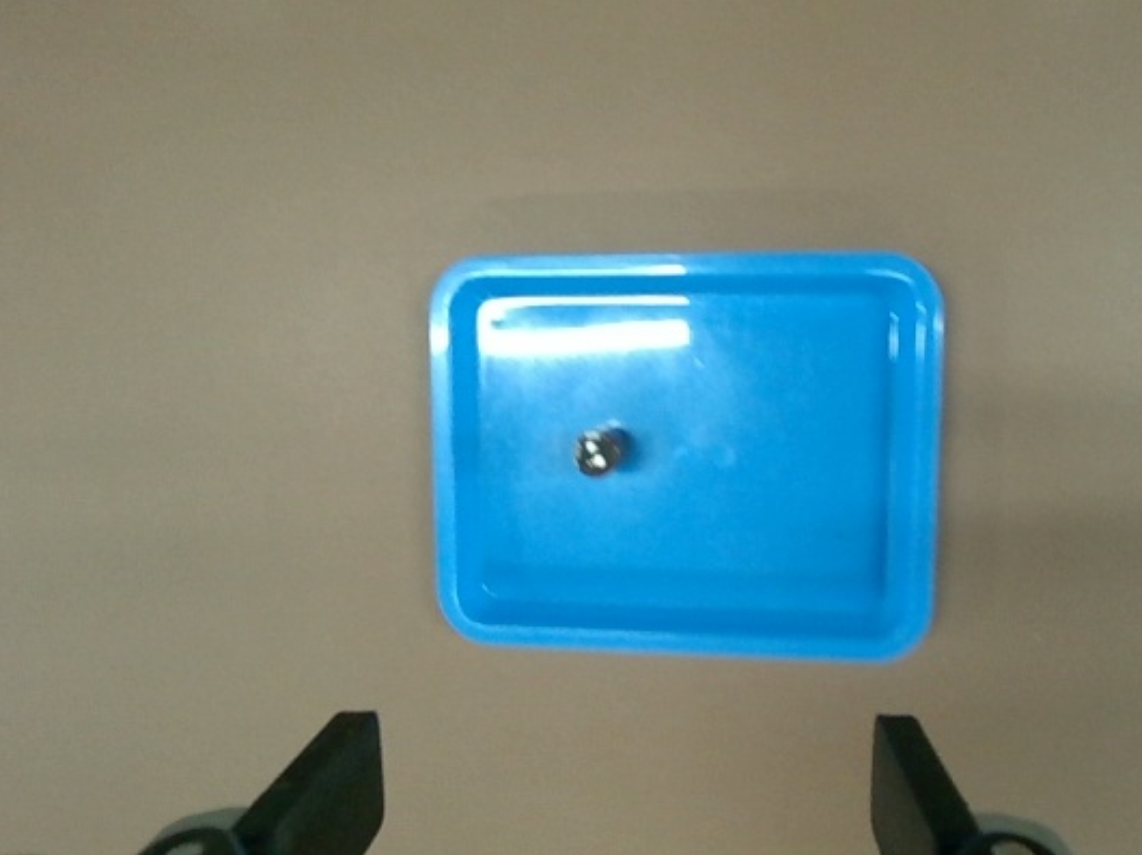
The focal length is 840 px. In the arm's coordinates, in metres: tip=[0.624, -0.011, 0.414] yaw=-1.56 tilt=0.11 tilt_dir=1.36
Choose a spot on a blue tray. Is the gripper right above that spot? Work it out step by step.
Blue tray: at (684, 623)
Where the gripper would land: (730, 497)
Error right in the image ≈ -0.032 m
Error up in the image ≈ -0.085 m
Image right, in the arm's axes = (cos(yaw), sin(yaw)) = (cos(-1.56), sin(-1.56)) = (0.011, -1.000)
Image up, in the arm's axes = (-sin(yaw), cos(yaw)) = (1.000, 0.011)
Move = error right × image right + error up × image up = -0.032 × (0.011, -1.000) + (-0.085) × (1.000, 0.011) = (-0.085, 0.031) m
New position = tip + move = (0.624, -0.011) + (-0.085, 0.031) = (0.539, 0.020) m
Distance to move = √((-0.085)² + 0.031²) = 0.090 m
Lined up (within 0.02 m)? 0.090 ≥ 0.02, so no
